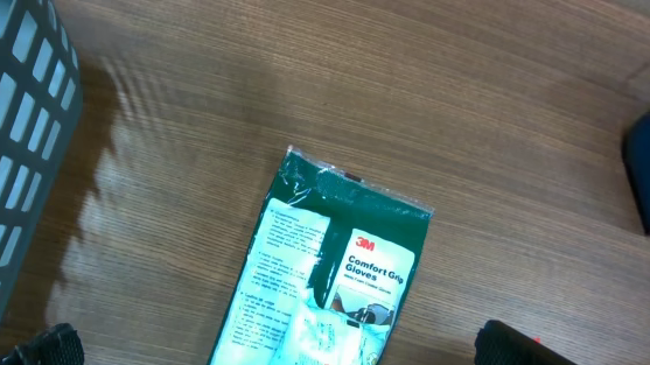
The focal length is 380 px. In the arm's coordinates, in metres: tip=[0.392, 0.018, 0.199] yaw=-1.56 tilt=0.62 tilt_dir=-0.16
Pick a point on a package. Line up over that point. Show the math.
Package: pixel (334, 250)
Where the gripper would land: (246, 292)
Offset right in the picture ≈ 0.068 m
Offset up in the picture ≈ 0.033 m
Picture right, in the arm's axes = (cos(yaw), sin(yaw)) = (cos(-1.56), sin(-1.56)) = (0.011, -1.000)
Picture up, in the arm's axes = (-sin(yaw), cos(yaw)) = (1.000, 0.011)
Move = offset right · picture right + offset up · picture up = 0.068 · (0.011, -1.000) + 0.033 · (1.000, 0.011) = (0.034, -0.068) m
Goal = tip + move = (0.392, 0.018) + (0.034, -0.068) = (0.426, -0.050) m
Distance to move = √(0.034² + (-0.068)²) = 0.076 m
Lined up already (within 0.02 m)? 0.076 ≥ 0.02, so no
